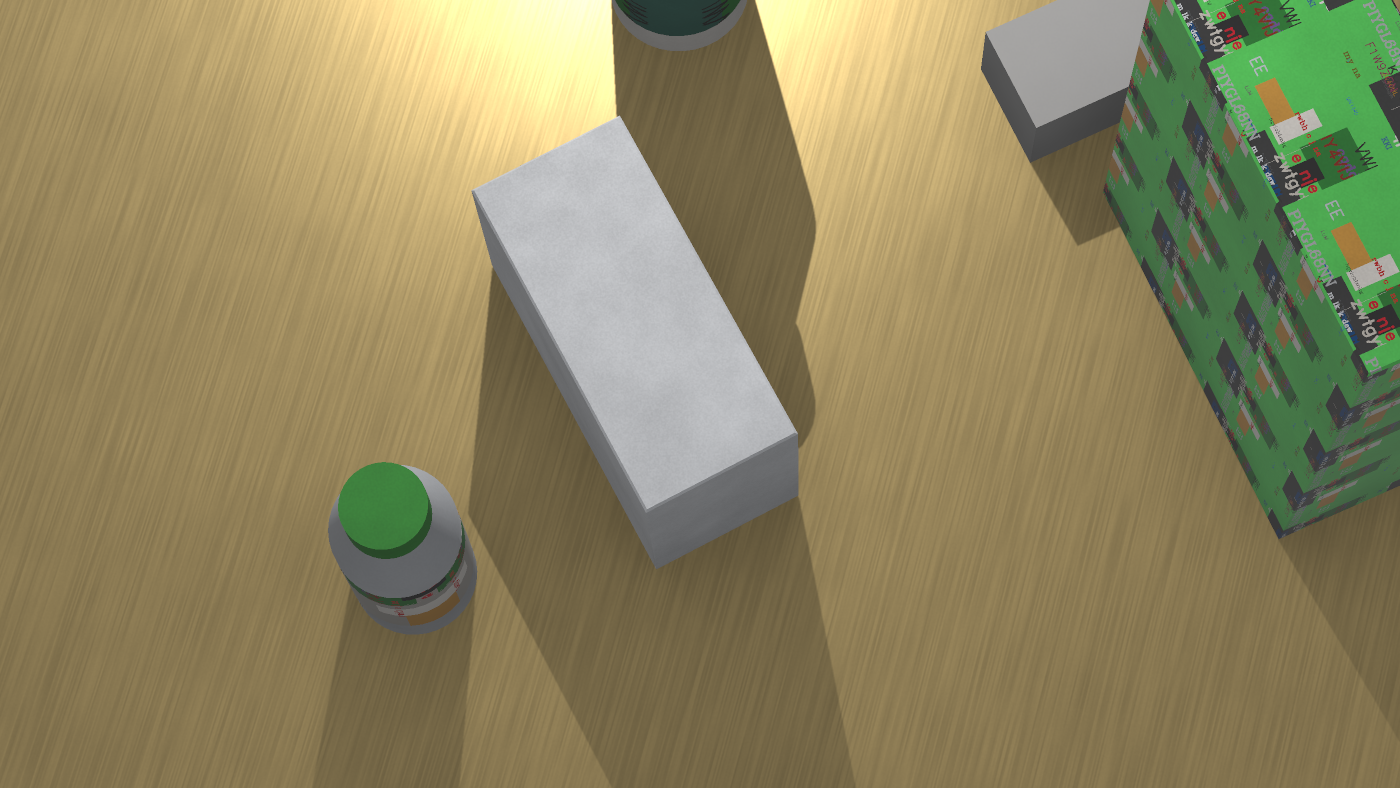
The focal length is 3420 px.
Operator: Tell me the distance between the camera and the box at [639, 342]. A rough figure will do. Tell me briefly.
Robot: Maybe 1162 mm.
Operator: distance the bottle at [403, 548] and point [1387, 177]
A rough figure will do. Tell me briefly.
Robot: Just about 342 mm.
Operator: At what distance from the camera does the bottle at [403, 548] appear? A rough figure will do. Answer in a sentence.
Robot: The depth is 1134 mm.
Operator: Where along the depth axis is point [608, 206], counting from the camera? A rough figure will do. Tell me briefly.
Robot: Roughly 1176 mm from the viewpoint.
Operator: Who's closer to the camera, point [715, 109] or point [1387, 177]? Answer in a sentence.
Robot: That's point [1387, 177].
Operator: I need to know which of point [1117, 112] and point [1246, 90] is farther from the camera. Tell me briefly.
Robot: Point [1117, 112], I'd say.
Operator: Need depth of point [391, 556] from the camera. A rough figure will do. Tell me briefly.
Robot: Estimated at 1139 mm.
